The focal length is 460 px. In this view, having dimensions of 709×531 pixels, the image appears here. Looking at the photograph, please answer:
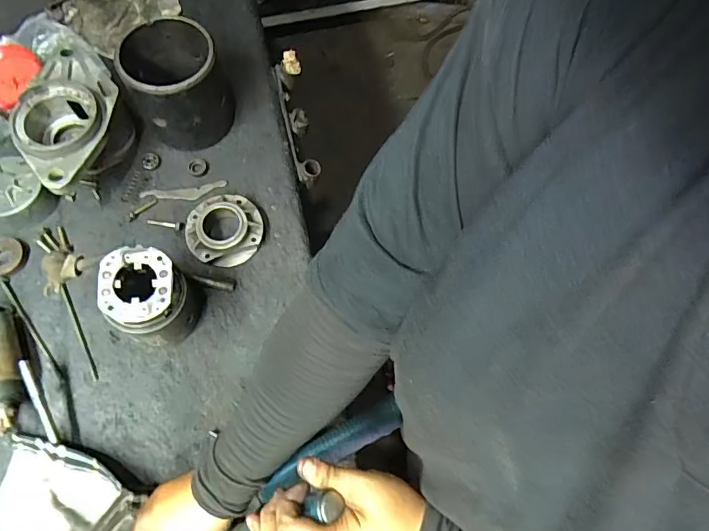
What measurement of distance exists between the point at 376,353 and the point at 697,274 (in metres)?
0.211

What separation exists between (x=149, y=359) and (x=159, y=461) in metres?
0.108

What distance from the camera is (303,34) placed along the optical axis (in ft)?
5.550

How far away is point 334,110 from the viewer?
1611mm

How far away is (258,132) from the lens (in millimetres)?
623

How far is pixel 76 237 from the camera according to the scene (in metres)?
0.555

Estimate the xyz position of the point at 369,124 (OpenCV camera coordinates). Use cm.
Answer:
(5.0, -47.7, 156.4)

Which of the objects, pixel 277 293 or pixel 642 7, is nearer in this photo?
pixel 642 7

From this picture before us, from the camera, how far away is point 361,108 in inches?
60.27

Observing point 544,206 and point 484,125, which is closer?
point 544,206

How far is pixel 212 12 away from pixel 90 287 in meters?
0.444

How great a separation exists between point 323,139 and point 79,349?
3.974 feet

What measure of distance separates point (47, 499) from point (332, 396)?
1.052 feet

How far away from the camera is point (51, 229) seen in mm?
559

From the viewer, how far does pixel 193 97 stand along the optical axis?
528 mm

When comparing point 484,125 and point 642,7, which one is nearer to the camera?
point 642,7

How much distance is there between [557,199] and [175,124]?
50.1 centimetres

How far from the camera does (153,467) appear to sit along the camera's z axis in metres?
0.472

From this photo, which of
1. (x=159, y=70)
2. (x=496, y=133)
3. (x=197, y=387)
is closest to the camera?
(x=496, y=133)

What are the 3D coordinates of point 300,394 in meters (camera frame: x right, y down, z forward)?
(-0.039, 0.094, 0.335)

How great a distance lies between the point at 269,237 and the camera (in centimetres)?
57.0

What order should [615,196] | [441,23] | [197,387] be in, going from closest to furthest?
[615,196] → [197,387] → [441,23]

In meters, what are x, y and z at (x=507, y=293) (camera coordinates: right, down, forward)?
(0.064, 0.012, 0.193)
